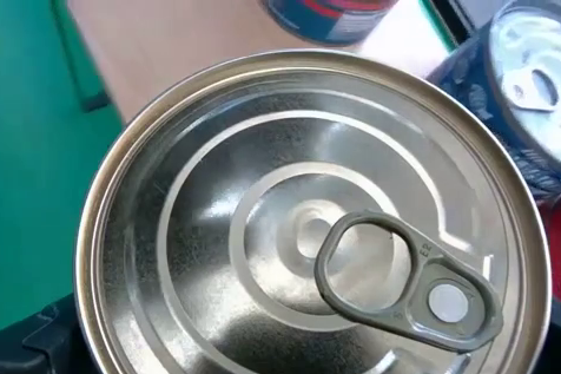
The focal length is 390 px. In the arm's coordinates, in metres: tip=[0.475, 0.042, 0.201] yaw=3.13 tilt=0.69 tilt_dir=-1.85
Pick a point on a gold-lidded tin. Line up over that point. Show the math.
Gold-lidded tin: at (316, 247)
Going straight down, the gripper lands at: (304, 277)
Offset right in the picture ≈ -0.006 m, after correcting for the viewing angle (in raw pixels, the point is right of the landing spot)
Offset up in the picture ≈ 0.003 m
Picture right, in the arm's axes = (cos(yaw), sin(yaw)) = (cos(3.13), sin(3.13)) = (-1.000, 0.012)
Picture up, in the arm's axes = (-sin(yaw), cos(yaw)) = (-0.012, -1.000)
Move = offset right * picture right + offset up * picture up = -0.006 * (-1.000, 0.012) + 0.003 * (-0.012, -1.000) = (0.006, -0.003) m
Goal = tip + move = (0.475, 0.042) + (0.006, -0.003) = (0.481, 0.039) m
Distance to move = sqrt(0.006^2 + (-0.003)^2) = 0.007 m
Lined up to begin with (within 0.02 m)? 0.007 < 0.02, so yes
